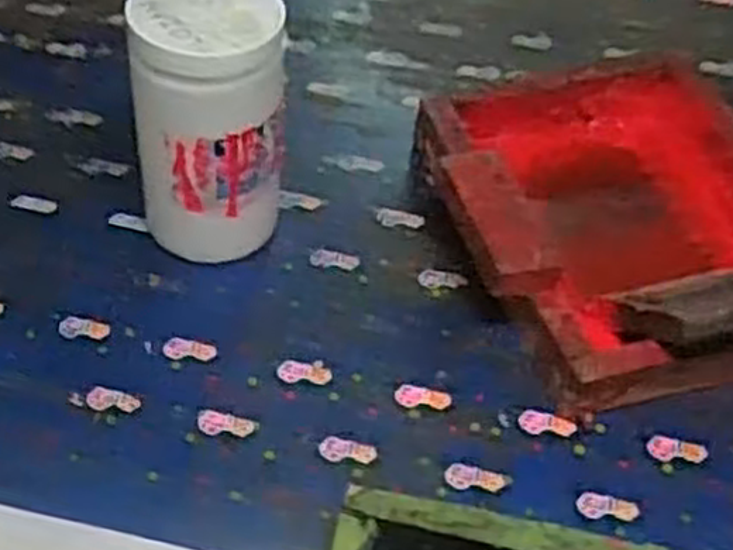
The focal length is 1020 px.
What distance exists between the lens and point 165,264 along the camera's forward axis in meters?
0.718

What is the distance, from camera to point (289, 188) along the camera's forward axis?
0.770 meters

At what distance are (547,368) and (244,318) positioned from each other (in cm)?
20.0

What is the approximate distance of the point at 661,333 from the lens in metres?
0.638

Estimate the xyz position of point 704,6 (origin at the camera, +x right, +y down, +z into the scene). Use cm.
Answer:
(29.5, -23.6, 97.8)

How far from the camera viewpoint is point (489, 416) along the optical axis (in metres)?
0.649

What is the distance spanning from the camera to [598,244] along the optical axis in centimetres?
77.1

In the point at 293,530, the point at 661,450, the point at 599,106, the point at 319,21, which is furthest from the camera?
the point at 319,21

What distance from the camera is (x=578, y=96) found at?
32.77 inches

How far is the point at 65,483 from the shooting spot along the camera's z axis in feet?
1.928

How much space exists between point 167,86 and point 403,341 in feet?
0.740

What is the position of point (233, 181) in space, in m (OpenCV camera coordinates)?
(-0.086, -0.060, 0.655)

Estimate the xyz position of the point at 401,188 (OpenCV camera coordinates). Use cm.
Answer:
(2.4, -6.5, 79.0)

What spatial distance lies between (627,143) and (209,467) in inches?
16.35

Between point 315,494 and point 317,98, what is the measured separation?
37.2 cm

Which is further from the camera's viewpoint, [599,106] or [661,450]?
[599,106]

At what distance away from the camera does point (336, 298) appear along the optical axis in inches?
27.79

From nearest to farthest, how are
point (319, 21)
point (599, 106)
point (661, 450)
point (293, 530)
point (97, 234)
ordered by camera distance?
point (293, 530), point (661, 450), point (97, 234), point (599, 106), point (319, 21)

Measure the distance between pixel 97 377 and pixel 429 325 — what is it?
22.3cm

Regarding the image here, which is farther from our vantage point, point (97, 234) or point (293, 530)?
point (97, 234)

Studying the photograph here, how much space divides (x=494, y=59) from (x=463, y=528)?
48.5 centimetres

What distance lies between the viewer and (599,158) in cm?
80.6

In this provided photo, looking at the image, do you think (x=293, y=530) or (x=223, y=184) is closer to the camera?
(x=293, y=530)
